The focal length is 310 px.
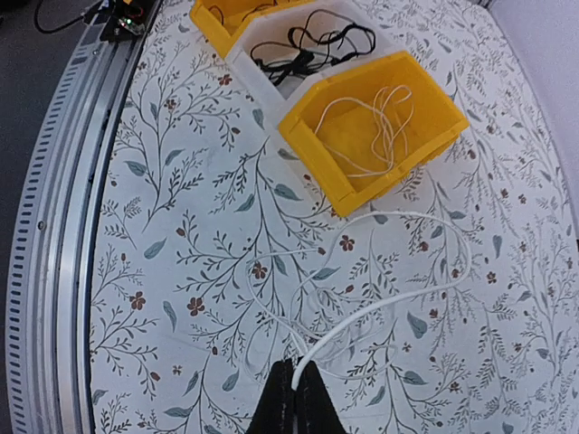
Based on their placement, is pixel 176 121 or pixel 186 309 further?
pixel 176 121

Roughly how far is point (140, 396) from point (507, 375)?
1.434ft

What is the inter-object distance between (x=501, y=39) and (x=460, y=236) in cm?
50.8

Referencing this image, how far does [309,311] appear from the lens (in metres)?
0.298

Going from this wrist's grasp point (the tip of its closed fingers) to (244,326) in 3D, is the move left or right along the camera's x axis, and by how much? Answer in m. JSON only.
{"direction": "left", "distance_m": 0.047}

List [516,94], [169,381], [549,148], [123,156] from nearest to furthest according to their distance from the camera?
[169,381] → [123,156] → [549,148] → [516,94]

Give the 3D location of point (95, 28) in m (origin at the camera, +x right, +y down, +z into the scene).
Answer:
(-0.331, -0.316, 0.384)

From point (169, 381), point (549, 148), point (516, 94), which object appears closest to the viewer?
point (169, 381)

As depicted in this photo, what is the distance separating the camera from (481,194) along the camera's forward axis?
0.361m

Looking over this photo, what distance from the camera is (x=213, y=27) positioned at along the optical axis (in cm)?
34.7

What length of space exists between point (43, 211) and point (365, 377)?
416mm

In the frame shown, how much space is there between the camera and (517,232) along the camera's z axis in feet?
1.154

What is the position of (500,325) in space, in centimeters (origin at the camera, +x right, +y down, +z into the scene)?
(26.6, 14.1, 31.1)

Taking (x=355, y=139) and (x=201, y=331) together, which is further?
(x=355, y=139)

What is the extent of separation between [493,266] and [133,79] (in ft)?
1.771

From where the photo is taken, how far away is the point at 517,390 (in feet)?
0.941

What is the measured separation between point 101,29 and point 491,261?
68.4 cm

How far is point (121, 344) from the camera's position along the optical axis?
26.6 cm

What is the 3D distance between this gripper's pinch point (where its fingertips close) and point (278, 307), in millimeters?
207

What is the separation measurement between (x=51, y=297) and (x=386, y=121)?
0.458 meters

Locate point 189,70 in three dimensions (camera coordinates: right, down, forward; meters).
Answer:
(-0.136, -0.195, 0.370)

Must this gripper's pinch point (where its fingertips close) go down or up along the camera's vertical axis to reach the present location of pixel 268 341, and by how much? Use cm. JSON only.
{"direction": "down", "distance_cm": 7.2}

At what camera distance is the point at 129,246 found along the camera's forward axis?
29.7cm

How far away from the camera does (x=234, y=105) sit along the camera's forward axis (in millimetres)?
358

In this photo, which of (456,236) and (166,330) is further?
(456,236)

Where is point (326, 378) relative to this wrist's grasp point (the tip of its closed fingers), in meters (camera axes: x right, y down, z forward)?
(0.034, 0.112, 0.186)

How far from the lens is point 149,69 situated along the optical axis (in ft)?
1.200
